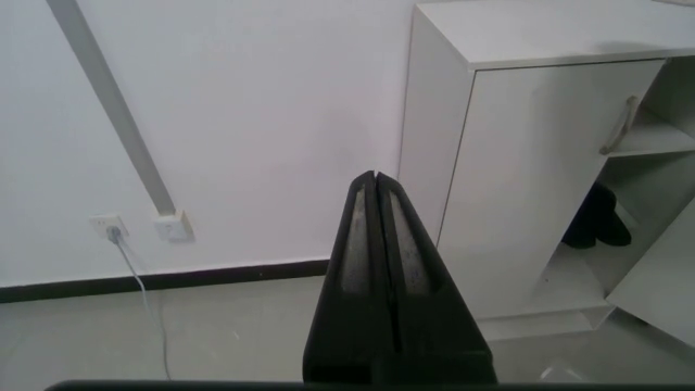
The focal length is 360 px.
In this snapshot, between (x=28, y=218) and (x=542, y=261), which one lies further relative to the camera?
(x=28, y=218)

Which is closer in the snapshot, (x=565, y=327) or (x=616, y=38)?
(x=616, y=38)

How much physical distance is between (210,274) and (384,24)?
0.779 metres

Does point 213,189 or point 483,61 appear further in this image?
point 213,189

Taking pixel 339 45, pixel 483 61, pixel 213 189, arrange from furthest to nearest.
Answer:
pixel 213 189
pixel 339 45
pixel 483 61

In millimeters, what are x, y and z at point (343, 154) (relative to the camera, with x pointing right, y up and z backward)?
(-5, 99, -783)

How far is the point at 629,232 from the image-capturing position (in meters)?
0.716

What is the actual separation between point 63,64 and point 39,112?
12.1 cm

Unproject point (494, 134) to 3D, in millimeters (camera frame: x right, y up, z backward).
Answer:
(186, 83, -449)

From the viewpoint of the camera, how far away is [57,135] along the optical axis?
69.0 cm

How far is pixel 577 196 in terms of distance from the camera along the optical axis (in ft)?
1.831

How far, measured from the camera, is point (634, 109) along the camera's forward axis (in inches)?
17.58

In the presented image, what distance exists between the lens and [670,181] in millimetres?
671

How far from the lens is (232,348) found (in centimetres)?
91.5

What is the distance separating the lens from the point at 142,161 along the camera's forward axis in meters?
0.728

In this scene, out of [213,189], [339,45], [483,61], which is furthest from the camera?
[213,189]

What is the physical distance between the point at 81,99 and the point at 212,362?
2.139 ft

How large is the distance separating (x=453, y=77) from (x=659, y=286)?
67.6 cm

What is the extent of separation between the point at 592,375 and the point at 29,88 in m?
1.303

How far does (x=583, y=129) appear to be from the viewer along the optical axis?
0.468 meters

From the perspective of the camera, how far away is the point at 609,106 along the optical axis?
447mm

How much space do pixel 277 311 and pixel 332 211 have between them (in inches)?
12.85

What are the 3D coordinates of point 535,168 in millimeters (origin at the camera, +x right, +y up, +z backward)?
(268, 44, -504)
